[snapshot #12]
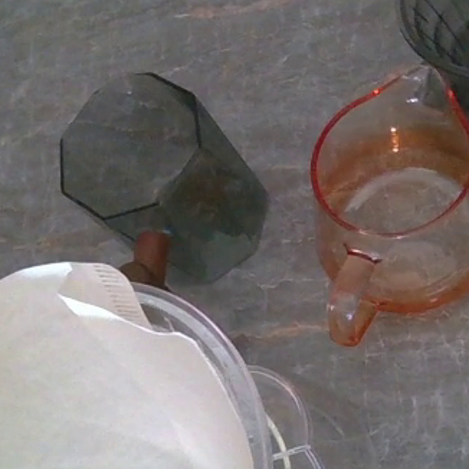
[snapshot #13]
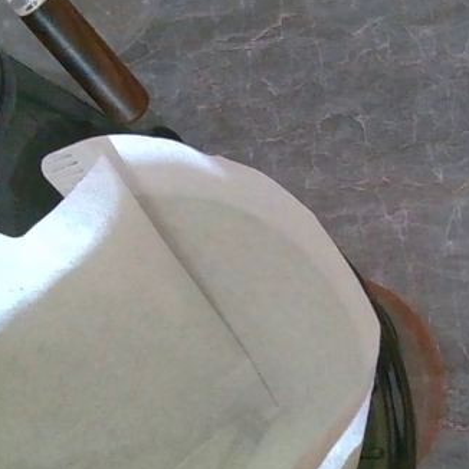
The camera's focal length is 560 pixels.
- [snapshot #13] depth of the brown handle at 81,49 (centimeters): 24.1
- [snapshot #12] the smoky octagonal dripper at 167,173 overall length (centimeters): 12.3
